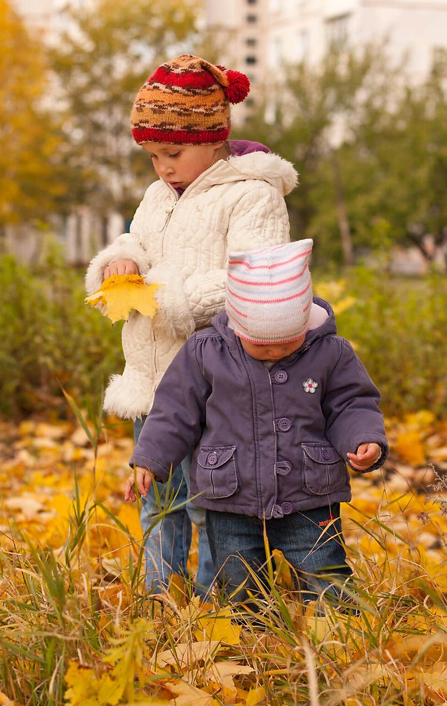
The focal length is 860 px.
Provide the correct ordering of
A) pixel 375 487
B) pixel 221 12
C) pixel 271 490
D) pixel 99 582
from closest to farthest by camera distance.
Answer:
1. pixel 271 490
2. pixel 99 582
3. pixel 375 487
4. pixel 221 12

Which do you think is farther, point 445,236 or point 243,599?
point 445,236

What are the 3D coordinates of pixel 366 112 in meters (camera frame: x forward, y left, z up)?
(24.43, -4.05, 6.80)

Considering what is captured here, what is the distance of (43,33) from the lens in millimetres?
23416

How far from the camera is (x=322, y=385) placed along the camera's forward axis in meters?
2.16

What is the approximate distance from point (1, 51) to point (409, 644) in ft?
72.6

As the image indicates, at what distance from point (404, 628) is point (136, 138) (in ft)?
4.73

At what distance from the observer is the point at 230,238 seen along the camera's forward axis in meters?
2.30

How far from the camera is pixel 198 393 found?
2190 mm

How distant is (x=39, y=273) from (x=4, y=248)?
155 centimetres

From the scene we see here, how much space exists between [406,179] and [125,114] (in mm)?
8722

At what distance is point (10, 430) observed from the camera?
494cm

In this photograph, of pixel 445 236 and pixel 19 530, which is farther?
pixel 445 236

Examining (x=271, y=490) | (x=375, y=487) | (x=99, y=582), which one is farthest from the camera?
(x=375, y=487)

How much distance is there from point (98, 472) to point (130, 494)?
1820 mm

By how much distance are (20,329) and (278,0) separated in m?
37.9

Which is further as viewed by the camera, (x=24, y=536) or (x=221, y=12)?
(x=221, y=12)

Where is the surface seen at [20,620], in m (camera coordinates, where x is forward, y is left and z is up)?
(1.96, 0.47, -0.61)

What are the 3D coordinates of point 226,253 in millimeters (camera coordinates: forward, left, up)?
(2350, -8, 271)

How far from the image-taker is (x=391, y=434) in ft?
14.9

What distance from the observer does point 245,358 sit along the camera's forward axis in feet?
7.04

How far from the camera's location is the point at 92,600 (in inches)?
80.5

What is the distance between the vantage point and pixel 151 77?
2.36m
